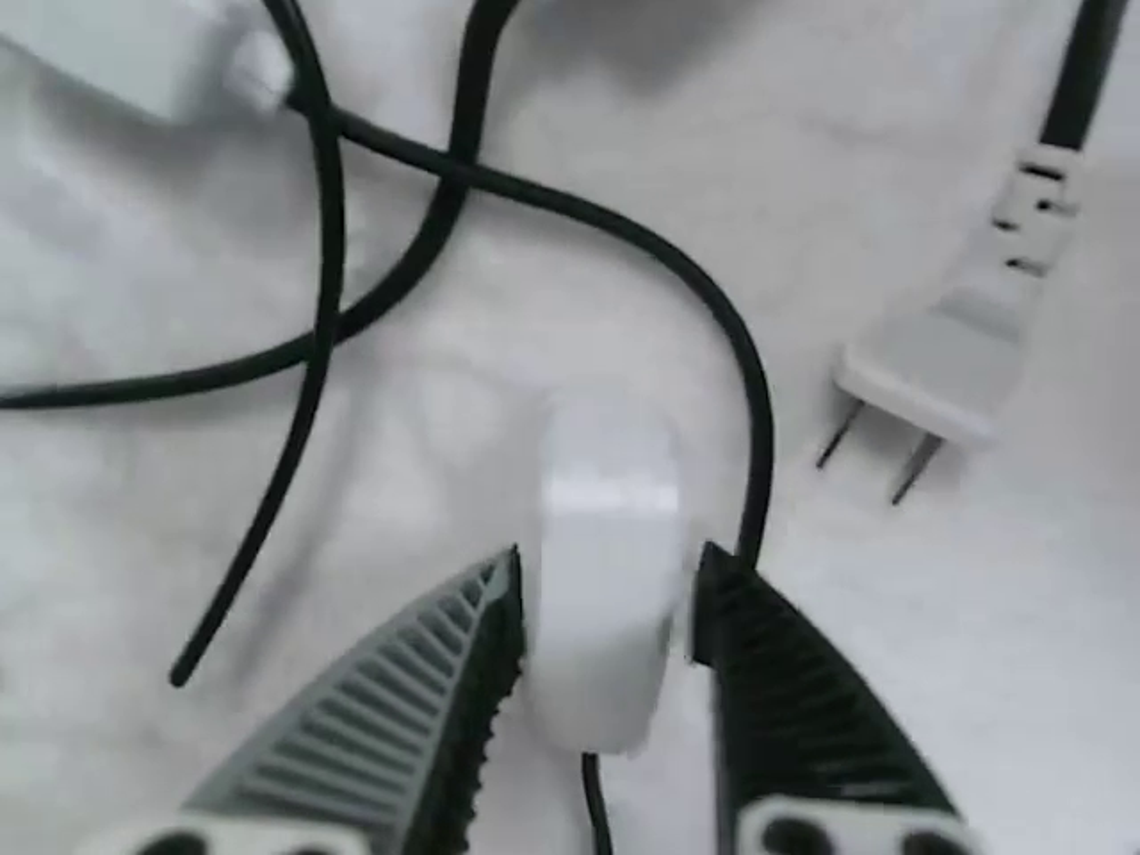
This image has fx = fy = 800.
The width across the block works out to 19 millimeters.
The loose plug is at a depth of 113 millimeters.
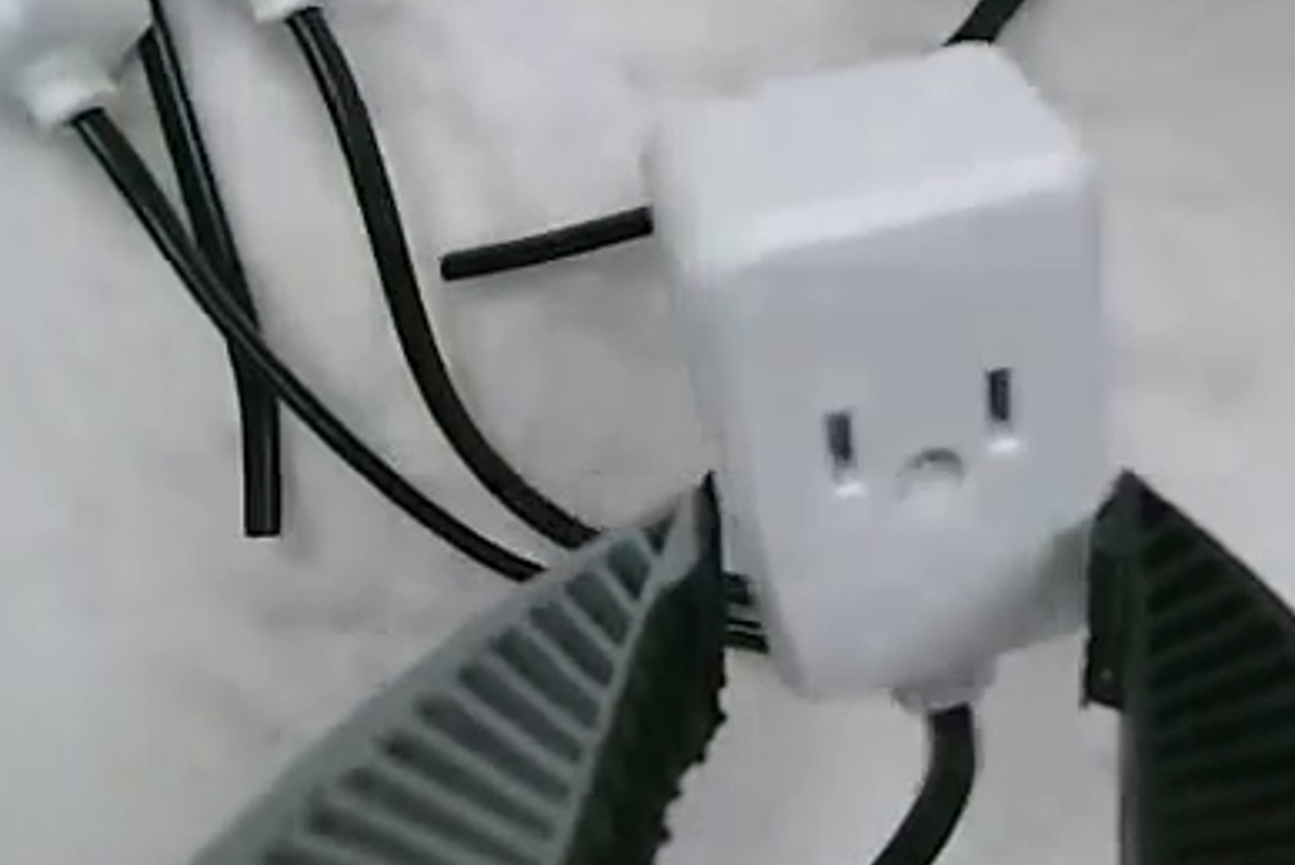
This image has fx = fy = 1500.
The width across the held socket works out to 32 millimeters.
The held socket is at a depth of 117 millimeters.
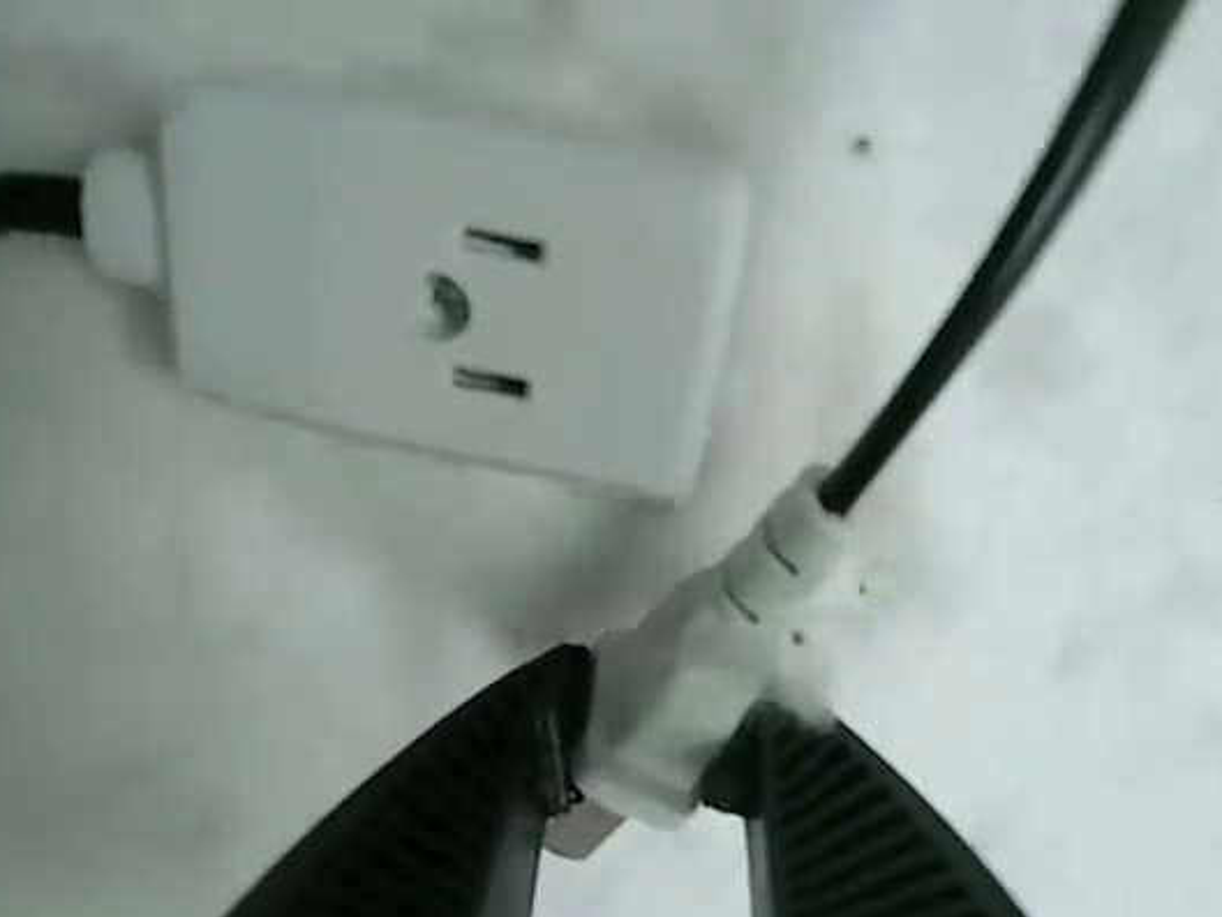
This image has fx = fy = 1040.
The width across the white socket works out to 28 millimeters.
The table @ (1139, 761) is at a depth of 131 millimeters.
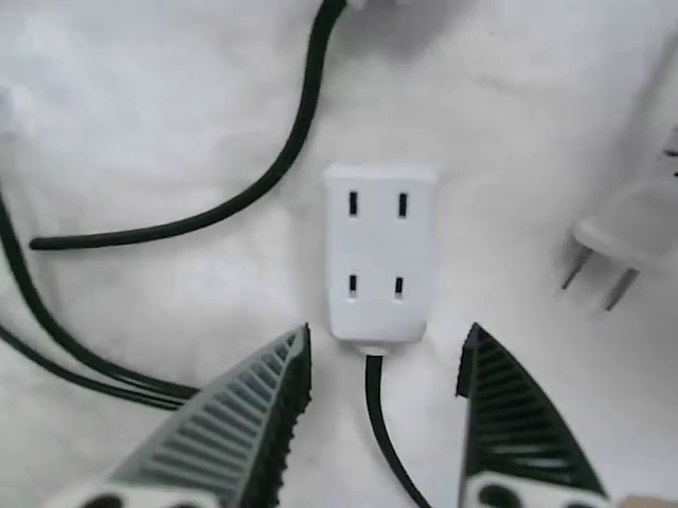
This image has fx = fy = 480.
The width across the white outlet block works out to 28 millimeters.
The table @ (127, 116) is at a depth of 138 millimeters.
